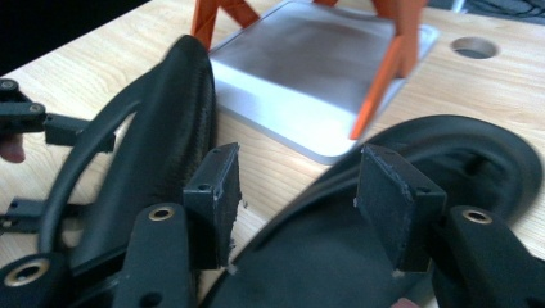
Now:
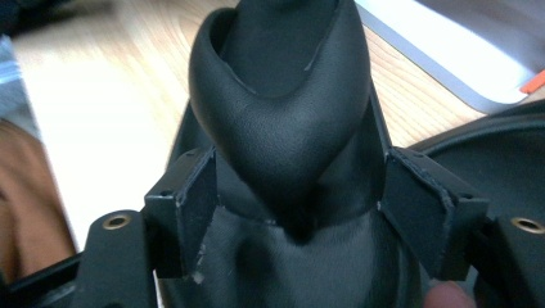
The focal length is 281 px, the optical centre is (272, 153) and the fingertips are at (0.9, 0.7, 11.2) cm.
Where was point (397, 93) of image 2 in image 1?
[260, 172]
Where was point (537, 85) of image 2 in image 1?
[361, 127]
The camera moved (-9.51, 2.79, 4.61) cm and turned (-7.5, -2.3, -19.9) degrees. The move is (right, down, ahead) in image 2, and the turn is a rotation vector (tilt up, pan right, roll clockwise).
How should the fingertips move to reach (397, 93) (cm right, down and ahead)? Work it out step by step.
Match in image 1: (260, 172)
Lens distortion: small
Without the rotation = (260, 172) rotated by (7.5, 2.3, 19.9) degrees = (272, 133)
Parallax in x = 272 - 397 = -125 px
Pixels from centre = 272 - 272 = 0 px
Depth = (focal length · move right - pixels from centre · move ahead) / parallax = (281 · (-9.51) - 0 · 4.61) / (-125) = (-2672.31 - 0) / (-125) = -2672.31 / (-125) = 21.4 cm
Right of the camera ≈ 9.7 cm
Down from the camera ≈ -4.7 cm
Offset = (right, down, depth) - fingertips = (9.7, -4.7, 21.4) - (0.9, 0.7, 11.2) = (8.8, -5.4, 10.2) cm
Would closing now pinch that exact spot? no
